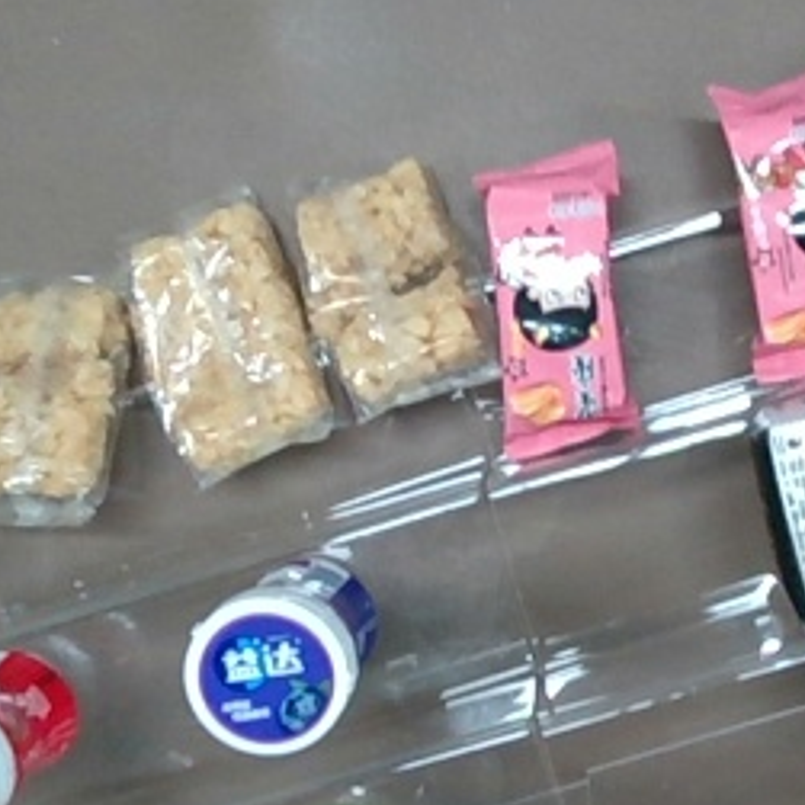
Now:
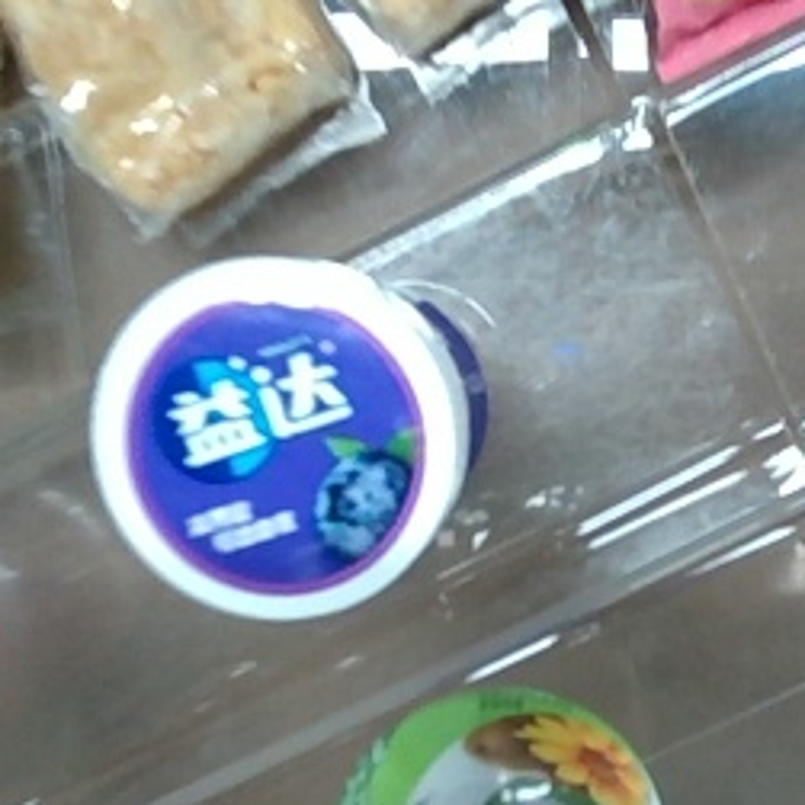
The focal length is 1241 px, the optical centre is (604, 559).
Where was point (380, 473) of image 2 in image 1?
[311, 697]
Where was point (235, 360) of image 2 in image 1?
[256, 639]
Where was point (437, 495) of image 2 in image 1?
[336, 710]
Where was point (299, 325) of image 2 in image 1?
[287, 628]
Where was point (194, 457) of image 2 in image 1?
[229, 678]
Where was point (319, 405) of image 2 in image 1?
[289, 665]
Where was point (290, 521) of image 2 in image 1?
[267, 712]
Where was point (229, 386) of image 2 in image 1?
[250, 650]
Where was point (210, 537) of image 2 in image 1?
[230, 713]
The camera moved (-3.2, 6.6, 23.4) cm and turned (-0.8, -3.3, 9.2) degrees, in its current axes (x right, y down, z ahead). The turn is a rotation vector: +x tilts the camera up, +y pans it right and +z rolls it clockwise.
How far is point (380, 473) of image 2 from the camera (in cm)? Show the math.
In image 1: (311, 697)
Lens distortion: small
With the camera's turn undone = (311, 697) rotated by (0.8, 3.3, -9.2) degrees = (410, 717)
Parallax in y = 717 - 473 = 244 px
Pixels from centre = 717 - 559 = 158 px
Depth = (focal length * move down - pixels from centre * move ahead) / parallax = (1241 * 6.6 - 158 * 23.4) / 244 = (8190.6 - 3697.2) / 244 = 4493.4 / 244 = 18.4 cm
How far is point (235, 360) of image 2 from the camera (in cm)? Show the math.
In image 1: (256, 639)
Lens distortion: small
With the camera's turn undone = (256, 639) rotated by (0.8, 3.3, -9.2) degrees = (348, 669)
Parallax in y = 669 - 360 = 309 px
Pixels from centre = 669 - 559 = 110 px
Depth = (focal length * move down - pixels from centre * move ahead) / parallax = (1241 * 6.6 - 110 * 23.4) / 309 = (8190.6 - 2574) / 309 = 5616.6 / 309 = 18.2 cm
